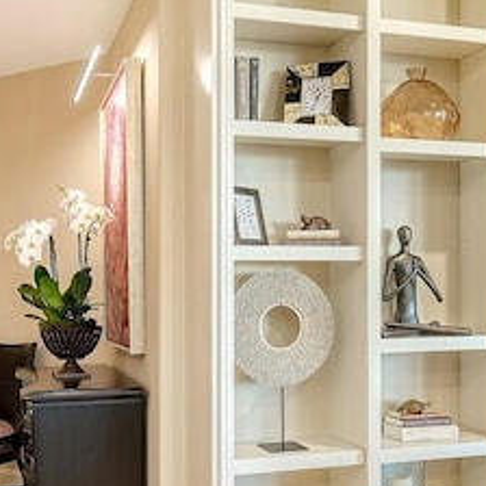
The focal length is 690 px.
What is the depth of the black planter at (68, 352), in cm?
299.0
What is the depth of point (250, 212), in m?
2.479
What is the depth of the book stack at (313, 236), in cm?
246.1
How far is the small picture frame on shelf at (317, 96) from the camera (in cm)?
250.8
